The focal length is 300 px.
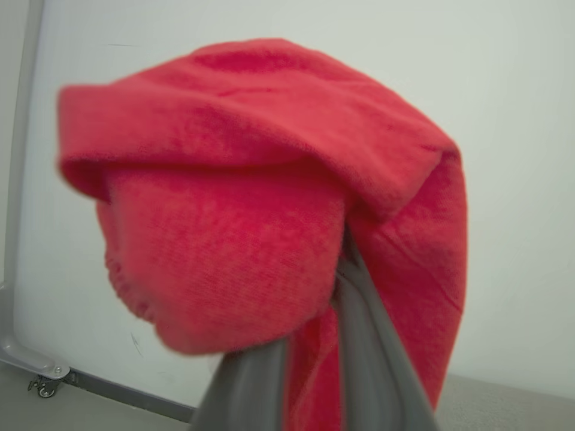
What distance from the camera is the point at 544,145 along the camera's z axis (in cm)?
48.6

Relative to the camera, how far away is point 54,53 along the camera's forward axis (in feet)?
2.04

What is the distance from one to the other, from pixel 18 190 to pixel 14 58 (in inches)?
11.41

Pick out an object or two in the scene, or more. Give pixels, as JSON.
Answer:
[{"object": "shorts", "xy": [252, 197]}]

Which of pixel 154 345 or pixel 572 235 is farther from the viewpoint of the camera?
pixel 154 345

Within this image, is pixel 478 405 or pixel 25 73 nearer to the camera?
pixel 478 405

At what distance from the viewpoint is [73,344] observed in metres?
0.74

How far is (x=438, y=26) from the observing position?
490 millimetres

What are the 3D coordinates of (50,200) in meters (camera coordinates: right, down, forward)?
(-0.544, -0.035, 0.690)

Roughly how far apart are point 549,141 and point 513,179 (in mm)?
84

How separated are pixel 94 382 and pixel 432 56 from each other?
103.8cm

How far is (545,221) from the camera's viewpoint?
0.51m

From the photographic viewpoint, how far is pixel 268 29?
540mm

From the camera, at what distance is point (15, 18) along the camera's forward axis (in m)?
0.59

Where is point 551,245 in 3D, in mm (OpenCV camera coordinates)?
(487, 55, 518)

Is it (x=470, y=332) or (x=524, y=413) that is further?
(x=470, y=332)

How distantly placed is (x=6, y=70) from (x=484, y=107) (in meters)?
0.94

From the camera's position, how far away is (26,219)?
0.71m
